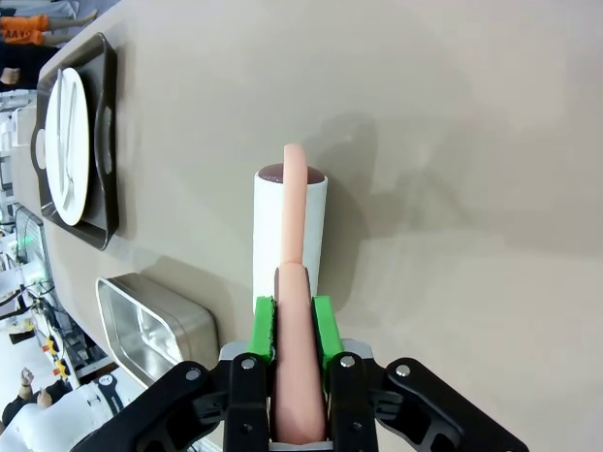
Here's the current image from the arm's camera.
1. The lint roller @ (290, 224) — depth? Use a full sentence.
The camera sees the lint roller @ (290, 224) at a depth of 17.9 cm.
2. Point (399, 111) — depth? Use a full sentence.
The camera sees point (399, 111) at a depth of 19.4 cm.
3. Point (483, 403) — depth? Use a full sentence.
The camera sees point (483, 403) at a depth of 19.4 cm.
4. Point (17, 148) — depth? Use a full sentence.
The camera sees point (17, 148) at a depth of 156.7 cm.
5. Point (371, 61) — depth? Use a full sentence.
The camera sees point (371, 61) at a depth of 19.7 cm.
